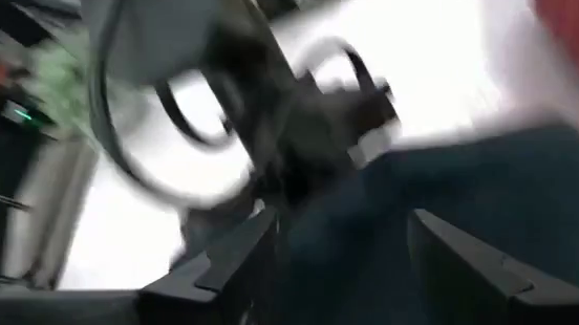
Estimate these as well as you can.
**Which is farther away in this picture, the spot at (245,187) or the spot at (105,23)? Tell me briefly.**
The spot at (245,187) is more distant.

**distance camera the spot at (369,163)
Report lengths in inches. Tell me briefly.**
Looks like 9.7 inches.

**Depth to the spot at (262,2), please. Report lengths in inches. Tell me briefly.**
Close to 20.5 inches.

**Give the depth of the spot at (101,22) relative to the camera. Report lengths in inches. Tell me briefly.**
I'd say 6.3 inches.

